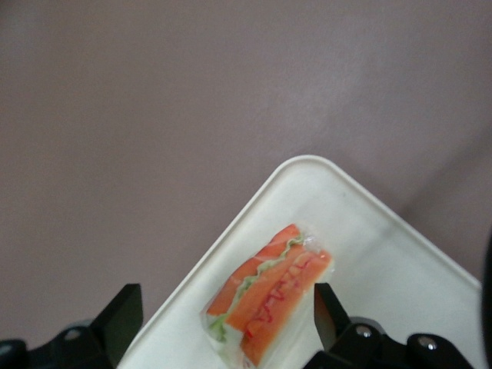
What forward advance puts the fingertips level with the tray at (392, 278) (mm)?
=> 81 mm or so.
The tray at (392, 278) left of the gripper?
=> No.
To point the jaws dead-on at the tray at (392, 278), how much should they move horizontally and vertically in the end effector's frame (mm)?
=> It's 125 mm to the right and 33 mm down.
